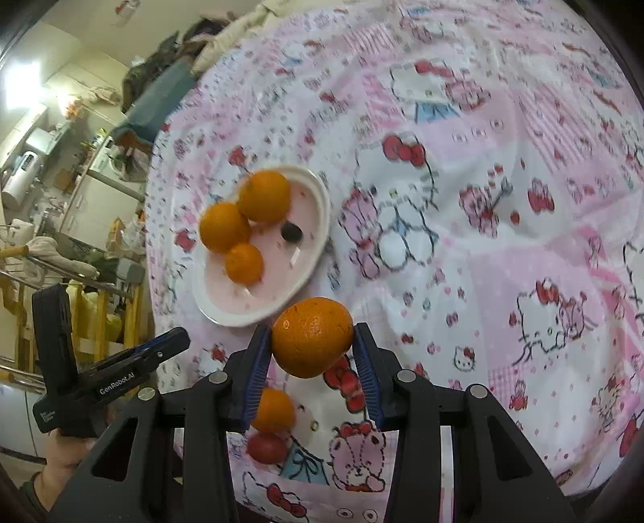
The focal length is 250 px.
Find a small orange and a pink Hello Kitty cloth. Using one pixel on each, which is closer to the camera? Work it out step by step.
Small orange: pixel (244, 262), depth ≈ 24.9 cm
Pink Hello Kitty cloth: pixel (473, 136), depth ≈ 17.2 cm
Depths: 17.2 < 24.9
Closer to the camera: pink Hello Kitty cloth
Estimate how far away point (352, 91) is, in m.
0.280
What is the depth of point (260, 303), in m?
0.246
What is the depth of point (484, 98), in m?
0.163
